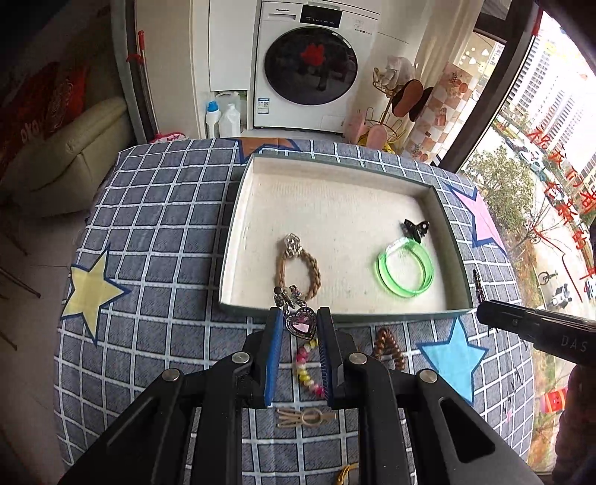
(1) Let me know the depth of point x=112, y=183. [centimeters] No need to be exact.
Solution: 28 centimeters.
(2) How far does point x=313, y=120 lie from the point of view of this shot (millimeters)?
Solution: 1241 millimeters.
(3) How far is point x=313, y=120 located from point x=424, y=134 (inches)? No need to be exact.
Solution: 27 inches.
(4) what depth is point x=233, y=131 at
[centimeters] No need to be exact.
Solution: 110 centimeters.
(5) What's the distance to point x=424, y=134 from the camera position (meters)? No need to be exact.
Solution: 0.84 meters.
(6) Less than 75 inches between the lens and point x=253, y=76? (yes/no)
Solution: Yes.
